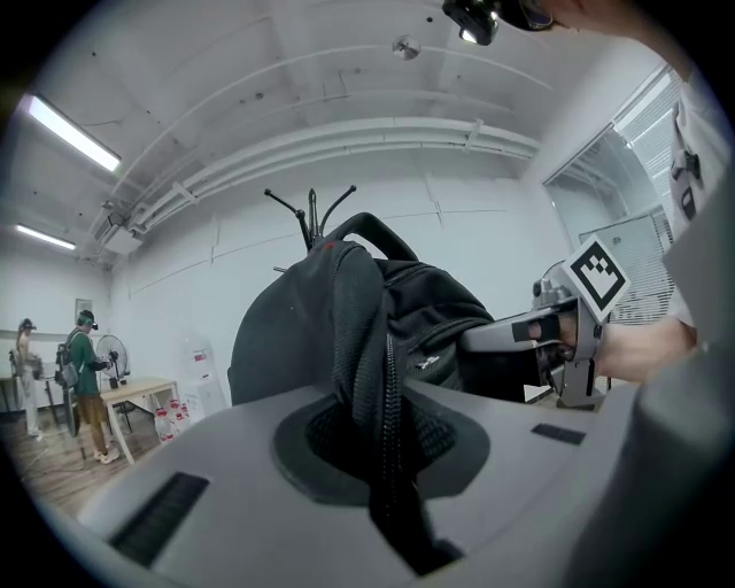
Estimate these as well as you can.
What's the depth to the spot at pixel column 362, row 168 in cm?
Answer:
about 160 cm
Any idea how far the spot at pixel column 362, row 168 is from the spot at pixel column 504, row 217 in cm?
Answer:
about 158 cm
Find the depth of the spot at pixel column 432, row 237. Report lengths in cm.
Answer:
about 146 cm
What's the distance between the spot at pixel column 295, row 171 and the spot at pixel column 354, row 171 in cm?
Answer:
about 67 cm
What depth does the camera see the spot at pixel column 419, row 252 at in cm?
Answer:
about 145 cm
